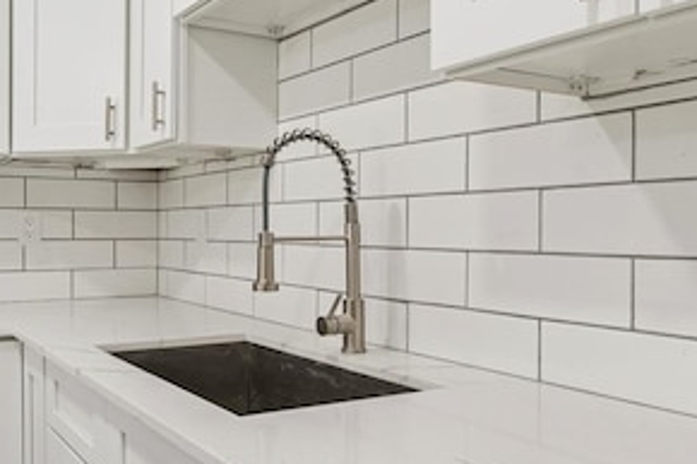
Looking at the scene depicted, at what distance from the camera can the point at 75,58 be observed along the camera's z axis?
2.07 metres

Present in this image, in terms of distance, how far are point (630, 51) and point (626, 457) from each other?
1.66 feet

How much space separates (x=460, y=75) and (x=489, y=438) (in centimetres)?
50

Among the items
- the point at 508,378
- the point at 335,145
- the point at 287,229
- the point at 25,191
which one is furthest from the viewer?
the point at 25,191

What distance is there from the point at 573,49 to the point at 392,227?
74cm

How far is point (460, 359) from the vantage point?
144 cm

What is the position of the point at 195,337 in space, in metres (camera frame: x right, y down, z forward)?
(-0.38, 0.26, 1.71)

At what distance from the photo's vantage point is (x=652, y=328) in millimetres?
1145

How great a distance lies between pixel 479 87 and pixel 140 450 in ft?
2.99

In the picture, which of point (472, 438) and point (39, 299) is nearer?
point (472, 438)

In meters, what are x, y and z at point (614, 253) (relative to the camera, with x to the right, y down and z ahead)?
(0.41, 0.03, 1.20)

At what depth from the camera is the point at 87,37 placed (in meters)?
2.07

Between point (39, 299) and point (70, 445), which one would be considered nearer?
point (70, 445)

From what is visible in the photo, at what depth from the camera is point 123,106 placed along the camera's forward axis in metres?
2.05

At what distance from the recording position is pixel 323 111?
1821mm

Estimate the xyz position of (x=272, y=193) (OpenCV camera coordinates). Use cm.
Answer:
(-23, -11, 200)

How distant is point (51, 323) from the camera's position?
75.9 inches

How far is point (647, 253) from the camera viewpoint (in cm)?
116

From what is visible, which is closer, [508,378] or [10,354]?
[508,378]

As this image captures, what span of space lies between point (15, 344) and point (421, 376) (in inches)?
47.1

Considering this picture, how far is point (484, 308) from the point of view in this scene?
140cm

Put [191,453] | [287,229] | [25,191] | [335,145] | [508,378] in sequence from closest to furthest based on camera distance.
[191,453] → [508,378] → [335,145] → [287,229] → [25,191]

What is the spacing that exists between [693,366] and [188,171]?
179 centimetres
